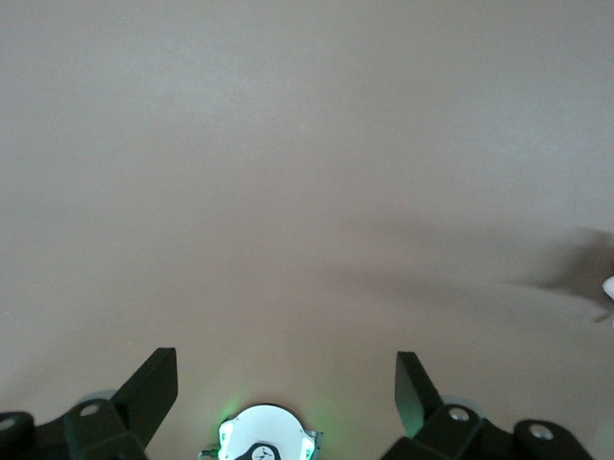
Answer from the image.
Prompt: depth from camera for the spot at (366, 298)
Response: 632 millimeters.

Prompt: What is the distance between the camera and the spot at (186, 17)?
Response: 543 millimeters.

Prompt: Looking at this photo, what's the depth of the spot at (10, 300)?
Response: 671 millimeters.

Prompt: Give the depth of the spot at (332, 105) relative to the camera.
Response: 561 millimeters.

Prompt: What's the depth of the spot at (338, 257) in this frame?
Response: 617 millimeters.

